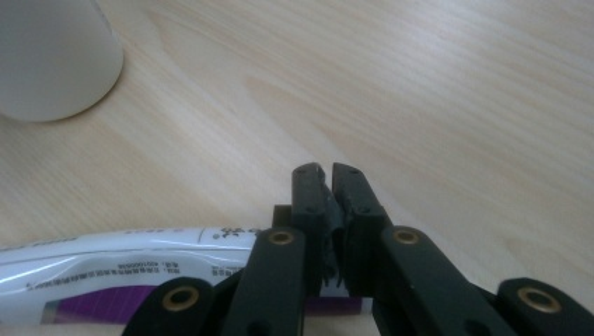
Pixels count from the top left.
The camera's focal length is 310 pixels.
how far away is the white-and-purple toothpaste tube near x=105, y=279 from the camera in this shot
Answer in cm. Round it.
9
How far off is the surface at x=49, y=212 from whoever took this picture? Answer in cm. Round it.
14
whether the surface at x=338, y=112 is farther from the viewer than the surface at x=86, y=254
Yes.
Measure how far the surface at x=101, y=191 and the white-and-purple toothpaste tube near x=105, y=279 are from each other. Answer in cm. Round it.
6
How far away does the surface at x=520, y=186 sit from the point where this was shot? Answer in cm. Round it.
14
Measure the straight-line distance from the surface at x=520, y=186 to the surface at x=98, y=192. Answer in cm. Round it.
20
